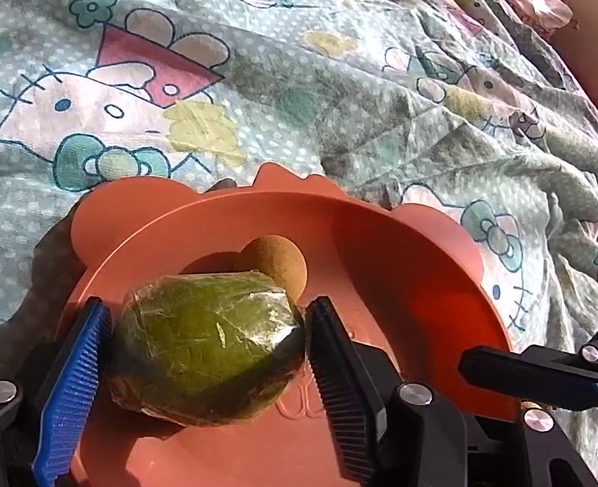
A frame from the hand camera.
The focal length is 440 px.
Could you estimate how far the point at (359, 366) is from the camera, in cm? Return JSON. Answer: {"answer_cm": 9.4}
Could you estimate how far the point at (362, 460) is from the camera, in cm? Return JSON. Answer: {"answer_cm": 7.6}
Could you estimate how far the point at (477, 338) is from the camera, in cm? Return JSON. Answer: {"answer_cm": 16.3}
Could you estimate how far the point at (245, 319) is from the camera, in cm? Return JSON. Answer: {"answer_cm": 10.8}
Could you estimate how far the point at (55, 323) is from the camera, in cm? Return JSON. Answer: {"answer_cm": 12.1}
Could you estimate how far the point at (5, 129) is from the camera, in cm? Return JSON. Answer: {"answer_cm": 12.7}
